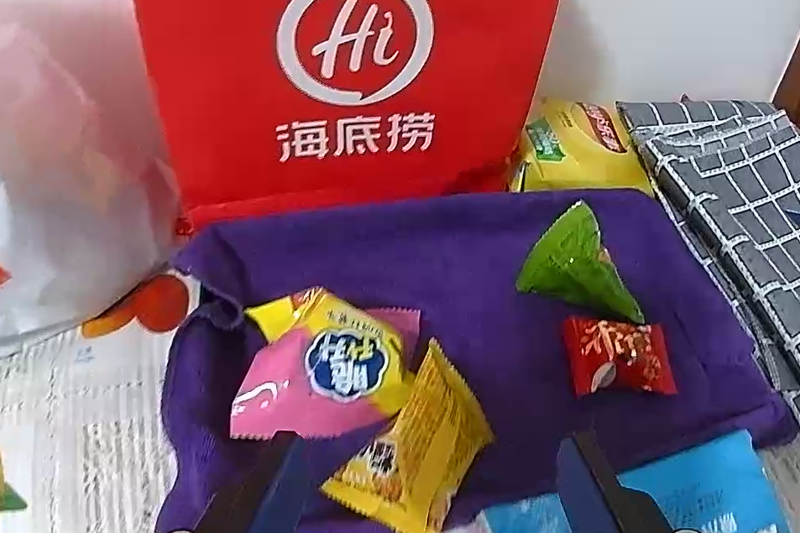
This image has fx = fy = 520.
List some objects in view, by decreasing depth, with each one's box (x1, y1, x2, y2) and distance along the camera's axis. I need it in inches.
1. yellow snack bag: [510, 100, 654, 196], 15.2 in
2. green snack packet: [515, 201, 646, 324], 12.5 in
3. red snack packet: [563, 316, 677, 396], 11.7 in

